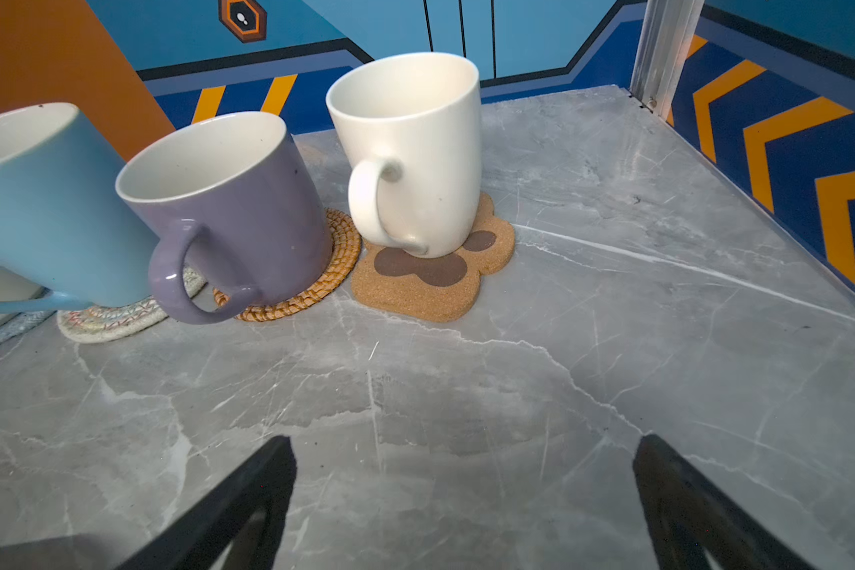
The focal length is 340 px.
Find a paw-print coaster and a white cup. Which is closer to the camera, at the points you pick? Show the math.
Paw-print coaster: at (428, 289), depth ≈ 22.0 cm
White cup: at (401, 145), depth ≈ 15.9 cm
Compare the depths: 15.9 < 22.0
Closer to the camera: white cup
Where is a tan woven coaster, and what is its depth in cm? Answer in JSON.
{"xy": [341, 220], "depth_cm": 27.8}
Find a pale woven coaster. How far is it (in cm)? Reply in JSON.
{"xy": [95, 325], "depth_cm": 22.8}
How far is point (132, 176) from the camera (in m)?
0.18
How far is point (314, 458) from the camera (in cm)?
16.6
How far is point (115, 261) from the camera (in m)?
0.21
